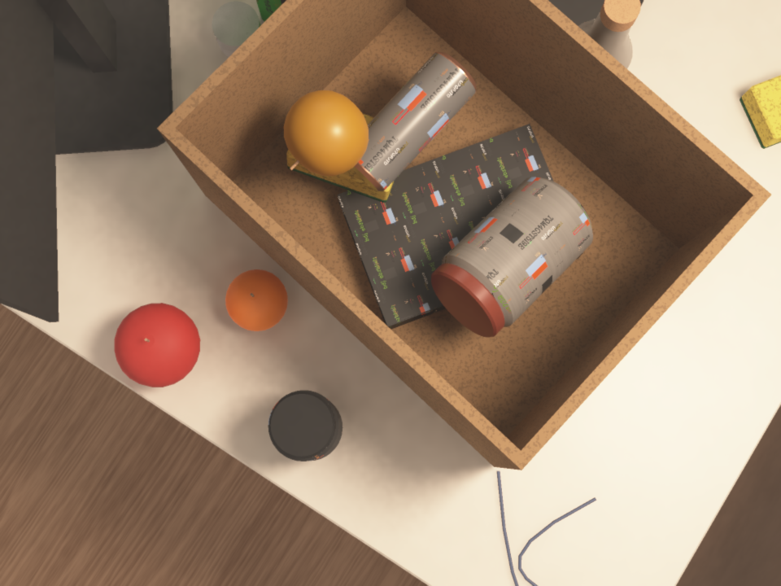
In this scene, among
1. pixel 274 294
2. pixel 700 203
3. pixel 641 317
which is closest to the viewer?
pixel 641 317

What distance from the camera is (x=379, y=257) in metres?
1.008

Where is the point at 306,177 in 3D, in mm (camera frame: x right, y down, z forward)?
(-86, -118, 1054)

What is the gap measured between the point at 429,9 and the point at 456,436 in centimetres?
43.0

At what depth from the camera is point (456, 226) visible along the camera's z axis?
1013mm

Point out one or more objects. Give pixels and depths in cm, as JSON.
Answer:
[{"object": "cylinder", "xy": [234, 25], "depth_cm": 104.2}]

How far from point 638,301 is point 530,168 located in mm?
172

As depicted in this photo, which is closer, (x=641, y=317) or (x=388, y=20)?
(x=641, y=317)

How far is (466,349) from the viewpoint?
1.026 meters

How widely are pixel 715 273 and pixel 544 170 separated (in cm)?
20.4

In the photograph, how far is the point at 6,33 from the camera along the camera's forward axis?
2.688 ft

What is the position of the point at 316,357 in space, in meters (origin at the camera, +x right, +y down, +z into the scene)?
(-0.074, 0.065, 1.028)

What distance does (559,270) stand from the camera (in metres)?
0.936

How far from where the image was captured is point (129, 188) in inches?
41.55

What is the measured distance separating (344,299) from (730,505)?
2.302 ft

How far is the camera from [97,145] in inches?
41.43

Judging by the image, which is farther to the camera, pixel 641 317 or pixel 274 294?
pixel 274 294

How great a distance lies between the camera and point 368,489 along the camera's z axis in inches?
39.68
